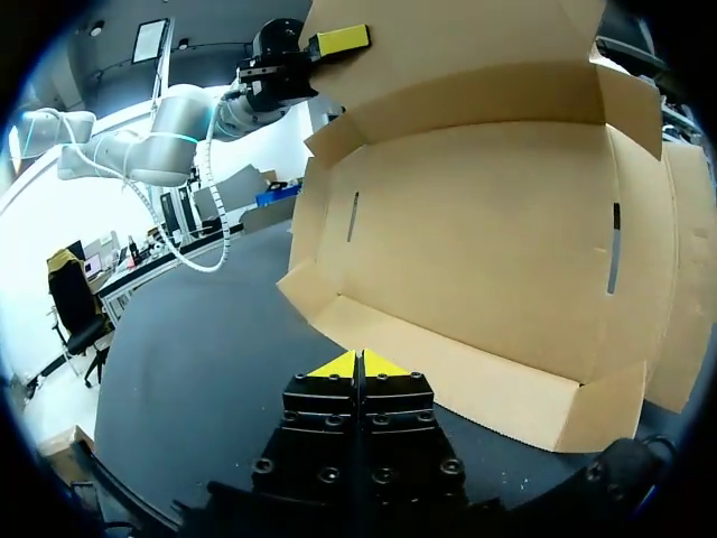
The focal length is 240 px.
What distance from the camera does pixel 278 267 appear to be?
32.7cm

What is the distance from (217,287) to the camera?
0.966 feet

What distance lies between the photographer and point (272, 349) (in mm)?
160

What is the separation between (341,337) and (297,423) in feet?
0.331

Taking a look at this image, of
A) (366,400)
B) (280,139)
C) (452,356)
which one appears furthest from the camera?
(280,139)

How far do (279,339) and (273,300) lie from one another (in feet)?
0.230

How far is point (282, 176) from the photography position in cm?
326.9

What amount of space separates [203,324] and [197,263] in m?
0.341

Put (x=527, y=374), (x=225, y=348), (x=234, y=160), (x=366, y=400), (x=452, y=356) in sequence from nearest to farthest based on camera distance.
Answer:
(x=366, y=400), (x=527, y=374), (x=452, y=356), (x=225, y=348), (x=234, y=160)

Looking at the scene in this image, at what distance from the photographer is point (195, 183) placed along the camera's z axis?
5.197ft

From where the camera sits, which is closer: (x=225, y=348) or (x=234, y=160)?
(x=225, y=348)

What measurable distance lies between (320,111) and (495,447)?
4170mm

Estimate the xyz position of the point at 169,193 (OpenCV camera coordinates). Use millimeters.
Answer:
(-1042, -413, 923)

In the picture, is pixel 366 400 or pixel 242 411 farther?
pixel 242 411

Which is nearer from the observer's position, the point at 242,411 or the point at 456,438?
the point at 456,438

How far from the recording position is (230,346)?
16.7 cm

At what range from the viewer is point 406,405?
7.4 cm

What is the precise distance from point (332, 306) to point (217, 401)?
124 mm

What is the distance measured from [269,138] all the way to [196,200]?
1453 millimetres

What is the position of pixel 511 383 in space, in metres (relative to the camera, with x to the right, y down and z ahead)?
(0.078, 0.060, 0.094)

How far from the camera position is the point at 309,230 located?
0.248 metres

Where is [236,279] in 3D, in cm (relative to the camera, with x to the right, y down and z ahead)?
(-18.1, 1.5, 31.2)

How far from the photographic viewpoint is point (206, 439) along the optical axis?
84 mm
